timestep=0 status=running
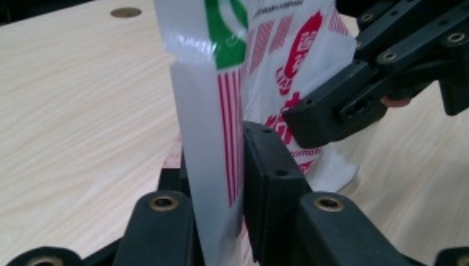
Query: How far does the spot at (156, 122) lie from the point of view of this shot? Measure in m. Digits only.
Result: 0.332
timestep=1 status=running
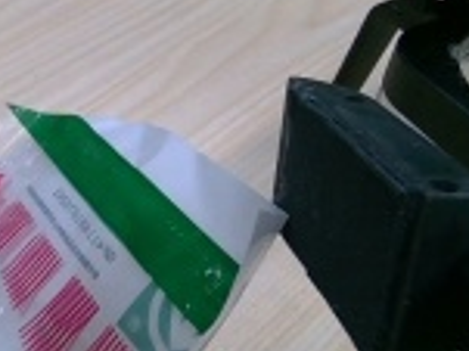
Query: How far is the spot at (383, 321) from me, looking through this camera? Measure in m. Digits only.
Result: 0.087
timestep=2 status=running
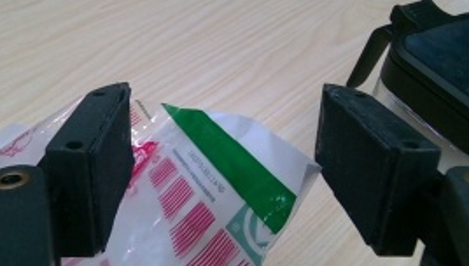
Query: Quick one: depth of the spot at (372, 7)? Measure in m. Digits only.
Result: 0.377
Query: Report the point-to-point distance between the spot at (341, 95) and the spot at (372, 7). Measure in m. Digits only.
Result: 0.315
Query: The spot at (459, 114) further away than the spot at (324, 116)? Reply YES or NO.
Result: YES
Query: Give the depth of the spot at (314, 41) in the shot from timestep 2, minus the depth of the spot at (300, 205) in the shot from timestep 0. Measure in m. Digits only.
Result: 0.258
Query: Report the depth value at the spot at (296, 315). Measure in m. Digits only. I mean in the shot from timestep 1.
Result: 0.236
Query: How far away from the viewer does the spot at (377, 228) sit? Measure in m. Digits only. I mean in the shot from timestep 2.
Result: 0.085
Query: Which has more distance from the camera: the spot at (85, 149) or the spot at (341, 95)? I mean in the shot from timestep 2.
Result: spot at (341, 95)
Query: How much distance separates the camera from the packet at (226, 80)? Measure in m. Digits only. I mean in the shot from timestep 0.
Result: 0.069
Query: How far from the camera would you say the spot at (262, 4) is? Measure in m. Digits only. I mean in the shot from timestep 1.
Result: 0.360
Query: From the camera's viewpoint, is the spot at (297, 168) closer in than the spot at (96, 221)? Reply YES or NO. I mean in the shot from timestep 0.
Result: YES
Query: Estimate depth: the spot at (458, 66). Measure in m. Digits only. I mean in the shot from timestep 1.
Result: 0.207
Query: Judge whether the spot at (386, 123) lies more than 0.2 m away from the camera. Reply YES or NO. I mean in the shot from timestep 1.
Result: NO
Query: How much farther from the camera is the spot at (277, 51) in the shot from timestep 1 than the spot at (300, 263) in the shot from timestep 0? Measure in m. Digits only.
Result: 0.256
